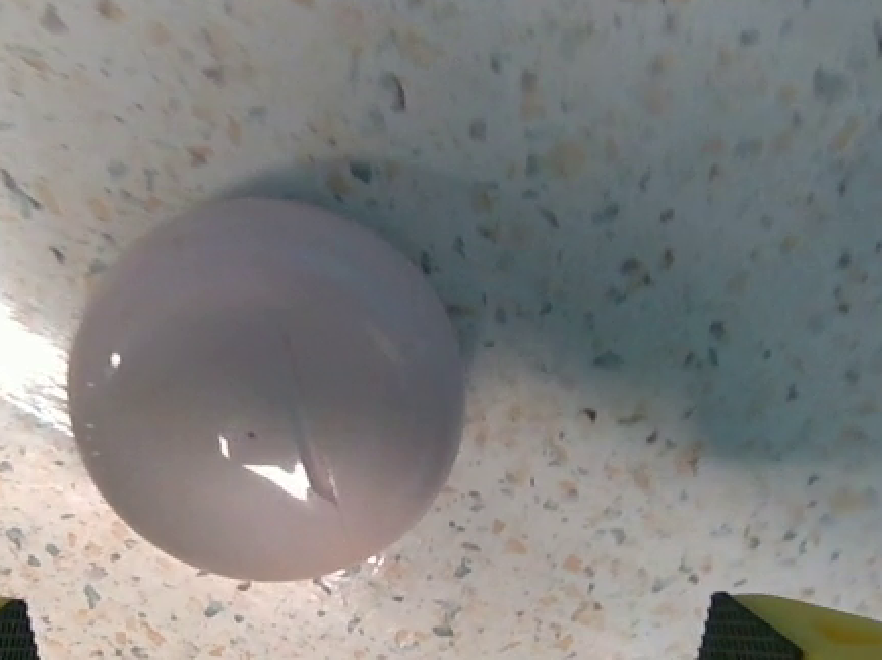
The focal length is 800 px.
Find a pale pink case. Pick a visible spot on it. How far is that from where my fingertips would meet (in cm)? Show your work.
Where the fingertips would meet: at (366, 634), depth: about 9.3 cm
Pale pink case: at (267, 386), depth: about 9.6 cm
Forward = object depth - fingertip depth = 9.6 - 9.3 = 0.3 cm
Right of the fingertips: about -1.2 cm
Down from the fingertips: about -2.9 cm
Distance = sqrt(forward^2 + right^2 + down^2) = sqrt(0.3^2 + (-1.2)^2 + (-2.9)^2) = 3.2 cm
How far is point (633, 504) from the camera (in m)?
0.116
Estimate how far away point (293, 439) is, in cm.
9.8
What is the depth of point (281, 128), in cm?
10.1
